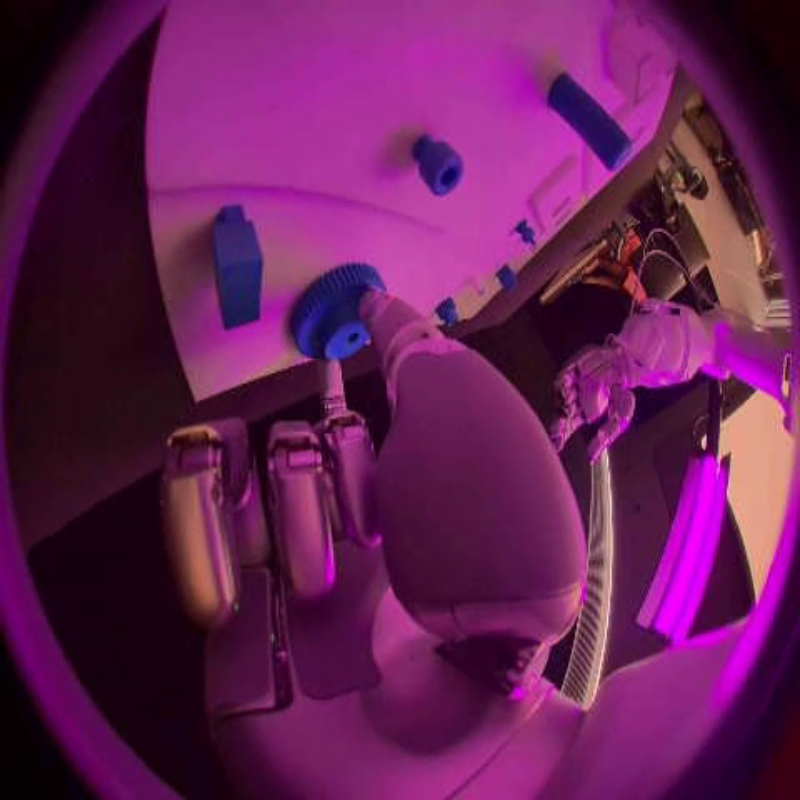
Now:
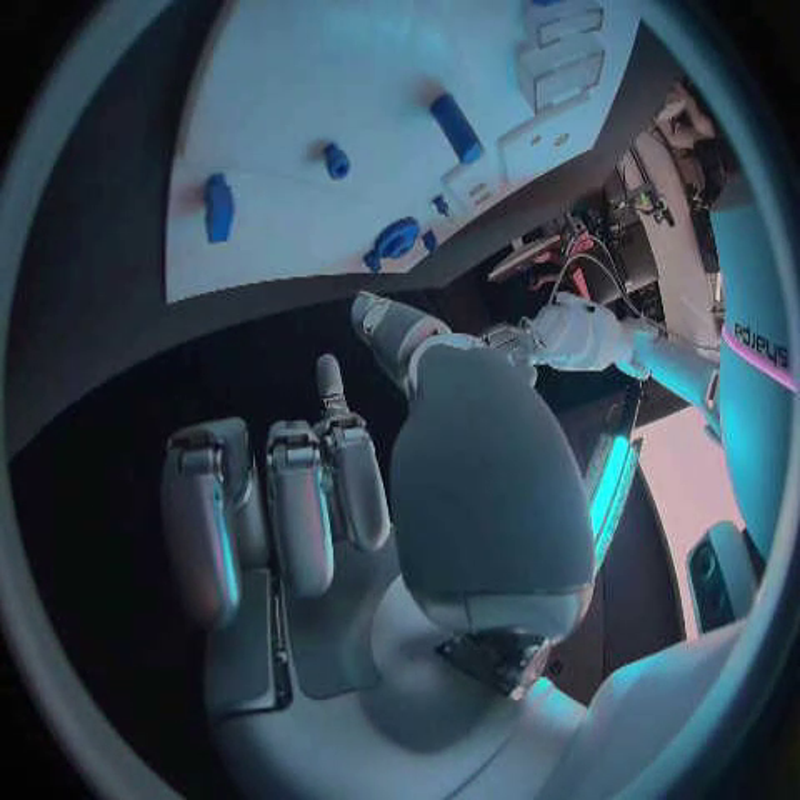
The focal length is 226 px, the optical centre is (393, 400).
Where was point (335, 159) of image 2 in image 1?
[440, 159]
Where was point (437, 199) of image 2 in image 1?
[520, 225]
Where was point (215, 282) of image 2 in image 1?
[259, 368]
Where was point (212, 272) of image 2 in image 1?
[252, 357]
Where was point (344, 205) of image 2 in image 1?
[425, 245]
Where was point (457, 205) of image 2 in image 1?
[539, 229]
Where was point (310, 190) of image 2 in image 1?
[385, 224]
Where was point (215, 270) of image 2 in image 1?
[256, 354]
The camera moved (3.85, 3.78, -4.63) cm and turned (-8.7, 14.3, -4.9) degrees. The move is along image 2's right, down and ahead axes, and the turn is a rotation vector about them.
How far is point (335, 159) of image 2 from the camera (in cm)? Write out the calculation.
In image 1: (440, 159)
Lens distortion: too large to triangulate
Depth: about 9.5 cm
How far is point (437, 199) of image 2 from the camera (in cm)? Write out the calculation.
In image 1: (520, 225)
Lens distortion: too large to triangulate
Depth: about 21.7 cm
